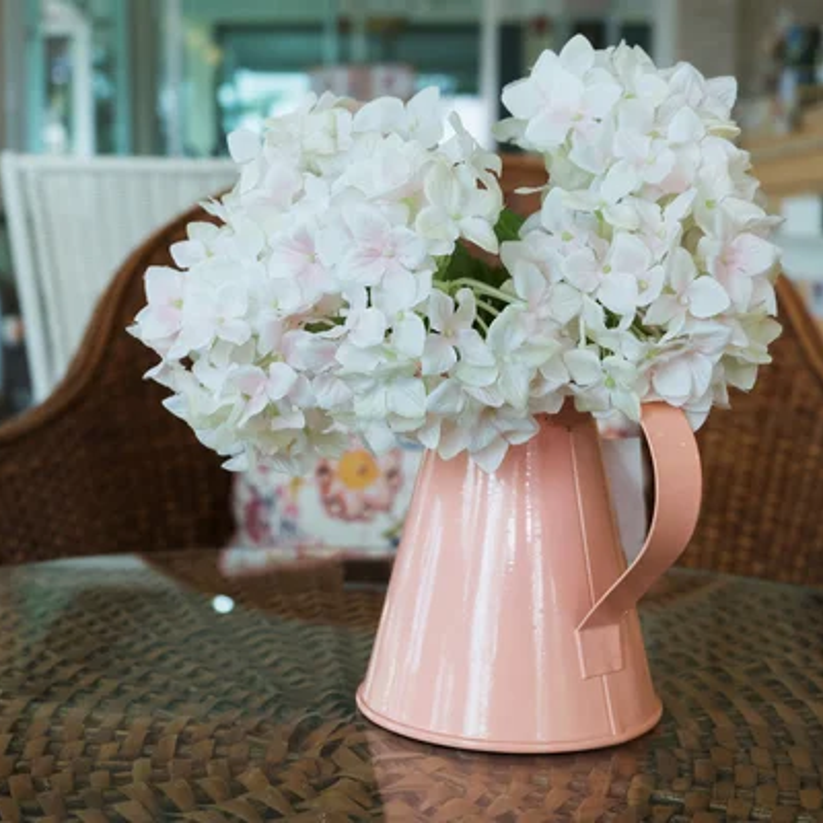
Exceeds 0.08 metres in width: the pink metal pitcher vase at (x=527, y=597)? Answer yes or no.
Yes
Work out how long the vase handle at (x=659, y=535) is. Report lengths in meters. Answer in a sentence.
The longest visible dimension of the vase handle at (x=659, y=535) is 0.15 metres.
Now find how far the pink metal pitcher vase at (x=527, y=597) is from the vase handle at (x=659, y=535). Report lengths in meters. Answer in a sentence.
Measured in 3D, the distance from the vase handle at (x=659, y=535) to the pink metal pitcher vase at (x=527, y=597) is 0.09 metres.
